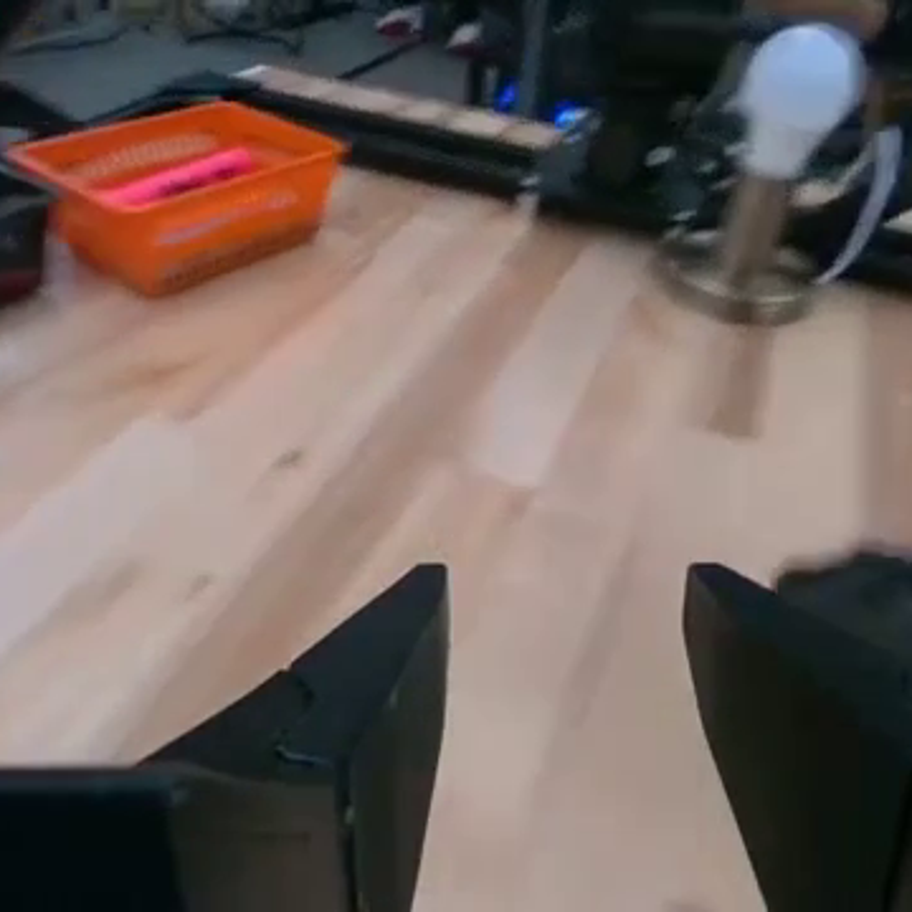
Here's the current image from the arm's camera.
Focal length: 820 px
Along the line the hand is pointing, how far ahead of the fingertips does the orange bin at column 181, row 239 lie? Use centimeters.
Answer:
35.0
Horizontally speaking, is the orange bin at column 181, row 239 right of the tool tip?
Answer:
No.
